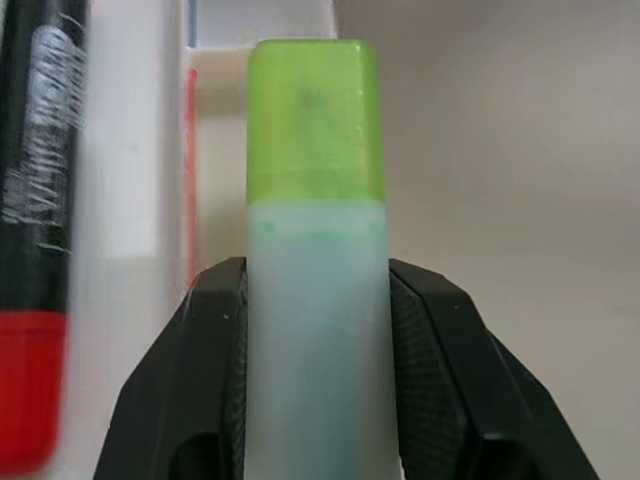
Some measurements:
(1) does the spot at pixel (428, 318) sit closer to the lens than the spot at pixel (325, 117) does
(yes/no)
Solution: Yes.
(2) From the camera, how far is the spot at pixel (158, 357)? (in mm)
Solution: About 72 millimeters.
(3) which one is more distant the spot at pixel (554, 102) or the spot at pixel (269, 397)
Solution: The spot at pixel (554, 102).
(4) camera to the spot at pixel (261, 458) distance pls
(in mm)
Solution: About 84 millimeters.
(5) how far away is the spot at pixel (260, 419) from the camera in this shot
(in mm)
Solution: About 85 millimeters.
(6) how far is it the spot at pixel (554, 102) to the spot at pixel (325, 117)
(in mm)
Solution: About 74 millimeters.
